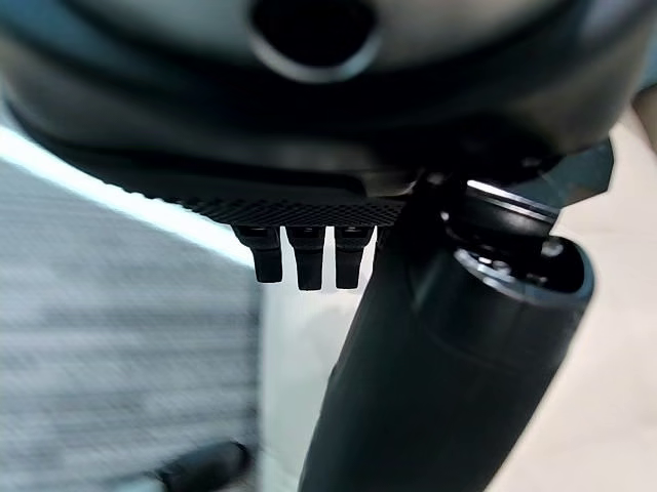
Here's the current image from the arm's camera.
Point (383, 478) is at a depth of 3 inches.
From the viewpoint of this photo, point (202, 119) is 2 inches away.
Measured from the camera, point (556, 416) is 10 inches away.
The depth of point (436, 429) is 3 inches.
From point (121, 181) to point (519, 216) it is 3 inches.
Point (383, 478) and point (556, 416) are 10 inches apart.
